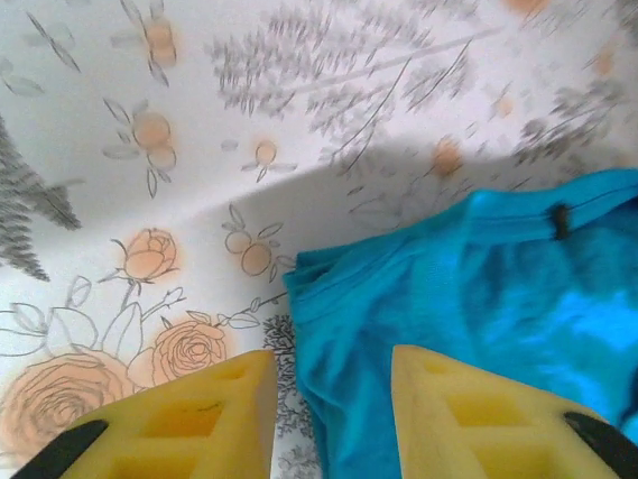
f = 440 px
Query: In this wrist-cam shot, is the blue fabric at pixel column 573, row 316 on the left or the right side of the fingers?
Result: right
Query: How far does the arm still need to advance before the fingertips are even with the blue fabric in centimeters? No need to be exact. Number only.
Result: 7
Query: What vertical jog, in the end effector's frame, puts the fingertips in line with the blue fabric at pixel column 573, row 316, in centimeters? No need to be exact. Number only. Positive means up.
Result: -5
